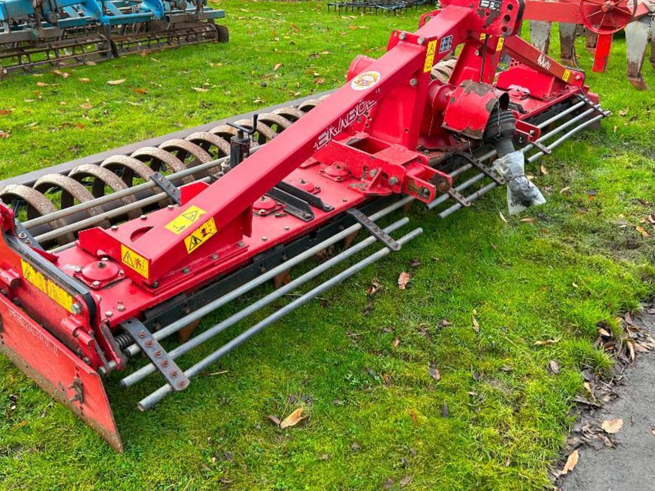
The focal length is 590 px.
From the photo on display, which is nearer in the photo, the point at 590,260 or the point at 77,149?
the point at 590,260

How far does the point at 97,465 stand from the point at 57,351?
2.02 feet

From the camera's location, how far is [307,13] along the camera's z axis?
14415mm

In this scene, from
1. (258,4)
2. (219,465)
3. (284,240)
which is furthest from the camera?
(258,4)

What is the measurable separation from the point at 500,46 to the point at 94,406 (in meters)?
4.56

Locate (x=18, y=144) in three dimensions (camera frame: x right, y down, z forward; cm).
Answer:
(-344, -113, 641)

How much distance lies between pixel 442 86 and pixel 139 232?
297 centimetres

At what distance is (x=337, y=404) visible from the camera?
138 inches

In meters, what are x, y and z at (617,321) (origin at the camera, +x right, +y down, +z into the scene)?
(2.07, 0.55, 4.39)

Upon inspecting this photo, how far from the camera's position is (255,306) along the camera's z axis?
355cm

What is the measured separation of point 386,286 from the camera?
15.1 ft

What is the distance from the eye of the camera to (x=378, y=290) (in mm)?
4540

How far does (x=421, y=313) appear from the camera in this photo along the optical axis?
4.33 m

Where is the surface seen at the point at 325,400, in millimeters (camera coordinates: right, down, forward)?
(-15, 917, 3510)

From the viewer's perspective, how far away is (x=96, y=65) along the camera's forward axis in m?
9.34

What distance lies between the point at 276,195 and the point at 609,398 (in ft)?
8.39

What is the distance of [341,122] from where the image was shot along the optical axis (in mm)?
4008

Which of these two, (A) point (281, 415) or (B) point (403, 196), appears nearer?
(A) point (281, 415)

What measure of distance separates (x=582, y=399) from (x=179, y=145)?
353 cm

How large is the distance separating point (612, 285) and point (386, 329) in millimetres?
1910

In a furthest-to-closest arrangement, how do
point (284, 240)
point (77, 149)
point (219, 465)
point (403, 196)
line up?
1. point (77, 149)
2. point (403, 196)
3. point (284, 240)
4. point (219, 465)

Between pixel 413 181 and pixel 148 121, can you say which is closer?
pixel 413 181

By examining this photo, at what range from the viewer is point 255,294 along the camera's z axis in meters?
4.27
